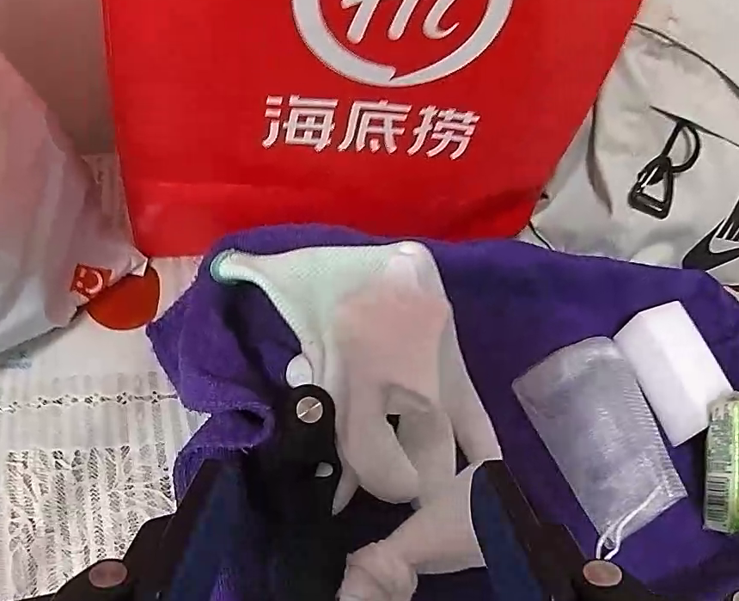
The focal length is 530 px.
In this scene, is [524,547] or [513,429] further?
[513,429]

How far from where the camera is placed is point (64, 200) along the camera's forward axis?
212 millimetres

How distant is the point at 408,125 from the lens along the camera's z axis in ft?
0.747

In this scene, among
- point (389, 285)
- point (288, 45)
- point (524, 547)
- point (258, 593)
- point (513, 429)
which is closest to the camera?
point (524, 547)

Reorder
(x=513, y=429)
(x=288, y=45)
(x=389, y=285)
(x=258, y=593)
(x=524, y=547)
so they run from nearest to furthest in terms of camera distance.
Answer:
(x=524, y=547)
(x=258, y=593)
(x=288, y=45)
(x=389, y=285)
(x=513, y=429)

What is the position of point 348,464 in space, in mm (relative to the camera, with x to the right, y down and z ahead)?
(-8, 62, 192)

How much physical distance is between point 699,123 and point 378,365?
0.254 metres

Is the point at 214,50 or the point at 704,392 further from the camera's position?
the point at 704,392

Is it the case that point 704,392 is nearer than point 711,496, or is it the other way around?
point 711,496

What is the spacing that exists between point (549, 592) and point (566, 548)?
0.012 metres

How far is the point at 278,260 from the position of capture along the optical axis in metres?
0.220

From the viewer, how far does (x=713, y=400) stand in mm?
259

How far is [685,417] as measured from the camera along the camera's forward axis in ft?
0.859

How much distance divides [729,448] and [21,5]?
0.477m

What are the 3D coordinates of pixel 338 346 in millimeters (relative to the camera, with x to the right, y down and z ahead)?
(-12, 18, 206)

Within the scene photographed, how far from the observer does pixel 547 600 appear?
6.9cm

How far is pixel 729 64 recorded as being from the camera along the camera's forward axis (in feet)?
0.869

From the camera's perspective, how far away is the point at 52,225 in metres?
0.205

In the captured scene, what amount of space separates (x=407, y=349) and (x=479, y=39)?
0.132 metres

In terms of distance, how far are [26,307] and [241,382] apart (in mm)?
104

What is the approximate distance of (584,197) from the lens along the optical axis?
309mm

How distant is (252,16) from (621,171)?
9.01 inches

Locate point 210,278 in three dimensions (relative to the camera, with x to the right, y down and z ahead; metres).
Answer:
(-0.068, -0.010, 0.219)
